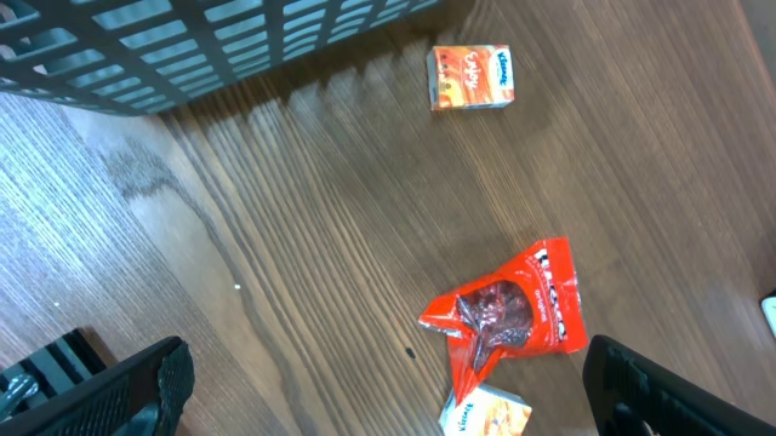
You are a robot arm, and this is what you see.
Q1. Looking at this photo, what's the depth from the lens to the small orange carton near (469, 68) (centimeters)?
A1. About 34.6 cm from the camera.

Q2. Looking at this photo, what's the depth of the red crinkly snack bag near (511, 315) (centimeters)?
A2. About 34.2 cm from the camera.

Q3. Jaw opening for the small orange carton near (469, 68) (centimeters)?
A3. Approximately 5.3 cm.

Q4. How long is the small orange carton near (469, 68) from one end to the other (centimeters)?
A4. It comes to about 7.6 cm.

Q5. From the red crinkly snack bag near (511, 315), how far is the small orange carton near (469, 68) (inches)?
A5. Best guess: 8.7 in.

